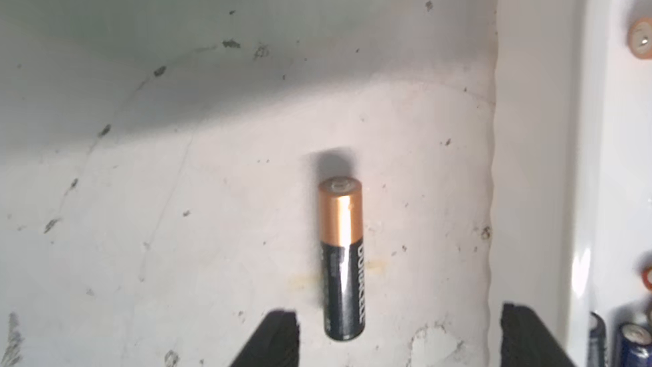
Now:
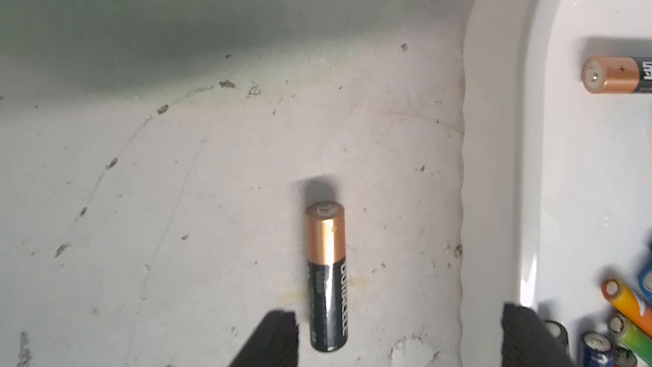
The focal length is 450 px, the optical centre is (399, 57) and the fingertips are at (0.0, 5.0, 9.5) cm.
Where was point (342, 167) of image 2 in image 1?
[359, 139]
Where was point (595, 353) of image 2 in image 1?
[634, 347]
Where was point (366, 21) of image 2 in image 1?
out of view
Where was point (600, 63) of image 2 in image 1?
[651, 24]
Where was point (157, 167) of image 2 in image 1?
[155, 135]
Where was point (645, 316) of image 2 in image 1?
out of view
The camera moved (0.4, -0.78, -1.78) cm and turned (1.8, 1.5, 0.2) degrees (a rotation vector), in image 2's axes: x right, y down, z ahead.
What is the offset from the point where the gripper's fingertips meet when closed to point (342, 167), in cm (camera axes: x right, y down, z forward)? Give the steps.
Same point in image 1: (359, 139)
Lens distortion: small, but non-square pixels can throw off triangulation
Depth ~ 16.6 cm
Right of the camera ~ -2.1 cm
Down from the camera ~ 3.8 cm
Offset = (right, down, depth) - fingertips = (-2.1, 3.8, 16.6) - (0.0, 5.0, 9.5) = (-2.1, -1.2, 7.1) cm
Between the fingers? no
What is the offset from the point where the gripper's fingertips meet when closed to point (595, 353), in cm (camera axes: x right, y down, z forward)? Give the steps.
Same point in image 1: (634, 347)
Lens distortion: small
Corrected for the turn = (634, 347) rotated by (-1.8, -1.5, -0.2) degrees = (625, 363)
Parallax in x = 625 - 595 = 30 px
Pixels from centre = 625 - 399 = 226 px
Depth = (focal length * move right - pixels from centre * move ahead) / parallax = (450 * 0.4 - 226 * (-1.78)) / 30 = (180 - (-402.28)) / 30 = 582.28 / 30 = 19.4 cm
Right of the camera ~ 8.5 cm
Down from the camera ~ 11.9 cm
Offset = (right, down, depth) - fingertips = (8.5, 11.9, 19.4) - (0.0, 5.0, 9.5) = (8.5, 6.9, 9.9) cm
Between the fingers? no
